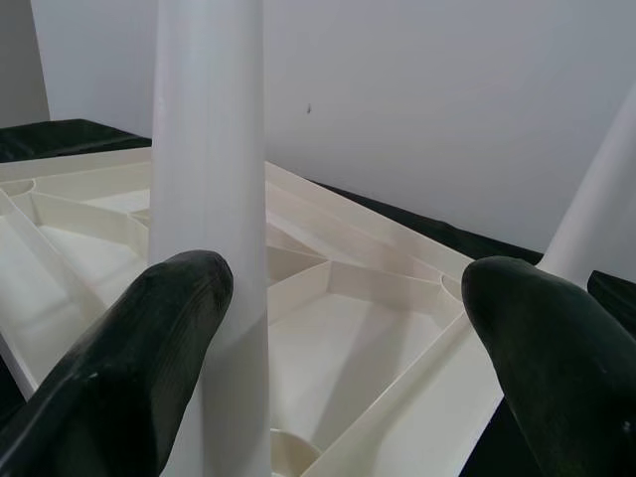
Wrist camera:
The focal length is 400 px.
> Depth comparison between the spot at <231, 99> and the spot at <567, 223>: which is farther?
A) the spot at <231, 99>
B) the spot at <567, 223>
B) the spot at <567, 223>
> Next: depth of the spot at <266, 442> minus depth of the spot at <610, 336>.
A) 95 mm
B) 195 mm
C) 46 mm
D) 22 mm
C) 46 mm
> Estimate how far from the lens the spot at <611, 340> is.
A) 403 mm
B) 116 mm
C) 216 mm
D) 62 mm
D) 62 mm
> Which sits further from the lens, the spot at <170, 57> or the spot at <153, 353>?
A) the spot at <153, 353>
B) the spot at <170, 57>
B) the spot at <170, 57>
> How far is the spot at <611, 340> away from the spot at <266, 442>?
A) 158 mm
B) 291 mm
C) 86 mm
C) 86 mm
> Report the point-to-point distance between the spot at <610, 336> and the spot at <170, 57>.
A) 128 mm
B) 65 mm
A) 128 mm
